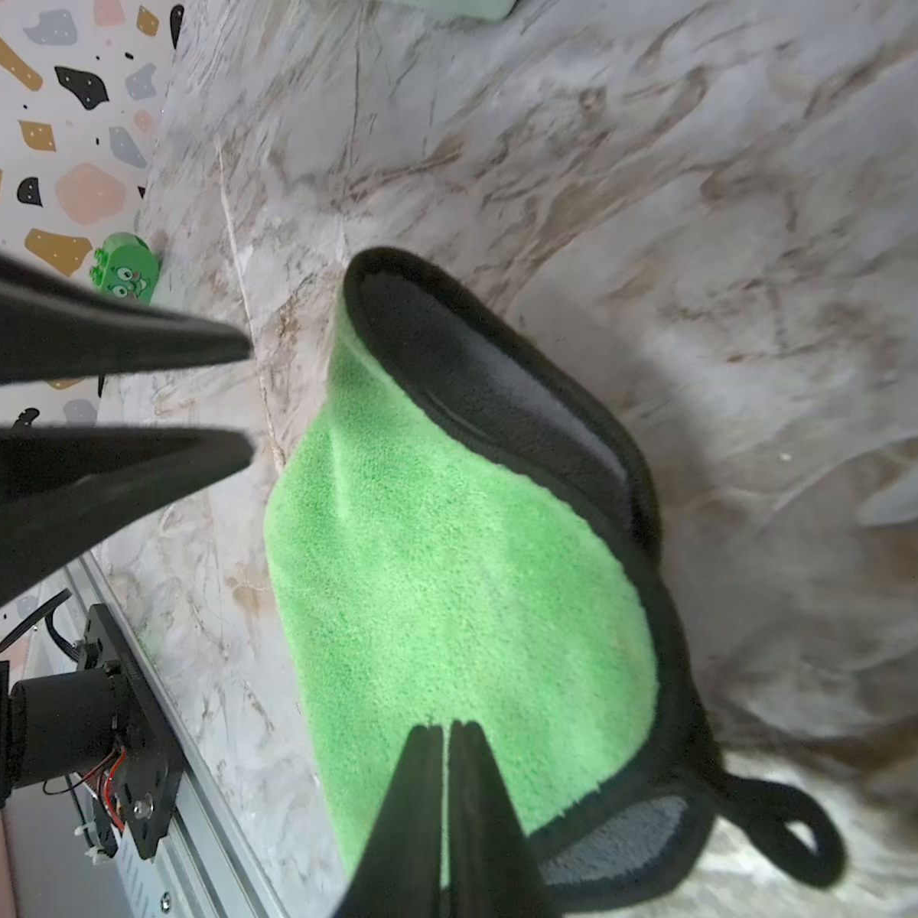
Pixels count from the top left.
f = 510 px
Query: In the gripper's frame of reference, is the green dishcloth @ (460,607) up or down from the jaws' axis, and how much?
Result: down: 23 mm
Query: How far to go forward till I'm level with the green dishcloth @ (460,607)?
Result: 62 mm
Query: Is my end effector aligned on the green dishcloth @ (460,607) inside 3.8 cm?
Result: yes
